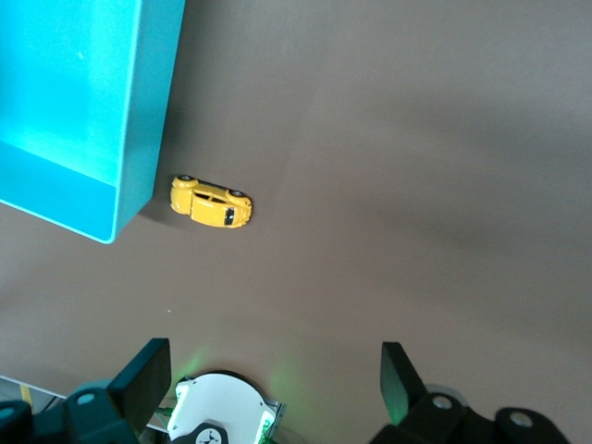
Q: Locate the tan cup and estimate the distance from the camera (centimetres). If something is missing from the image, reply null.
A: null
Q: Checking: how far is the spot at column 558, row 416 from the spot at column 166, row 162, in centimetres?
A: 69.4
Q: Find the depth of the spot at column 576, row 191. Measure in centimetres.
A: 39.4
